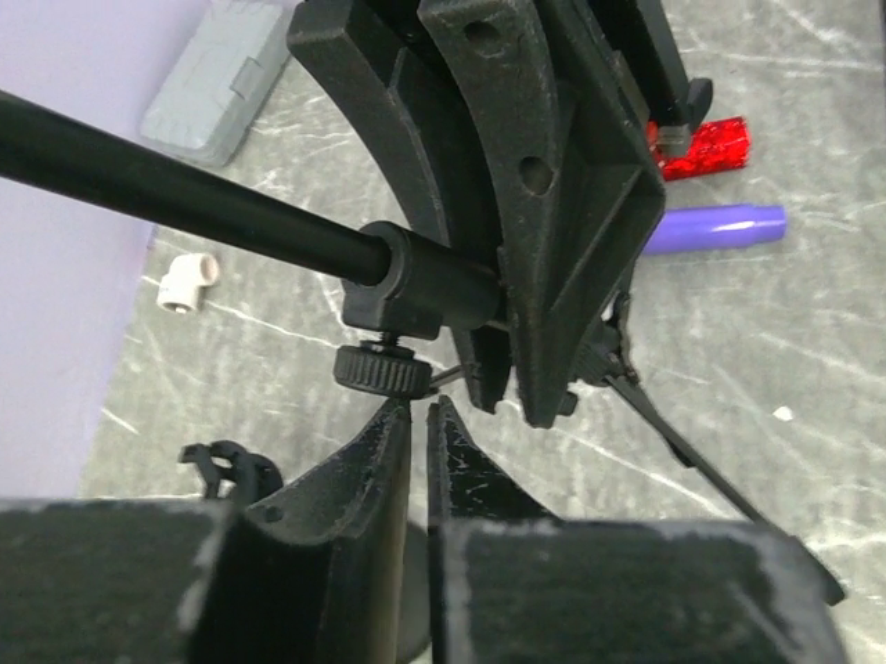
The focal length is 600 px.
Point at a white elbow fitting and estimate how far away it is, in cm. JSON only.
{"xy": [187, 282], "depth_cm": 60.2}
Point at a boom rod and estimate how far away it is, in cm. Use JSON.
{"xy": [110, 174], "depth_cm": 7.9}
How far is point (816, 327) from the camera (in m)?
0.418
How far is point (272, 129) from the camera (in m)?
0.672
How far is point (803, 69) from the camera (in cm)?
48.1
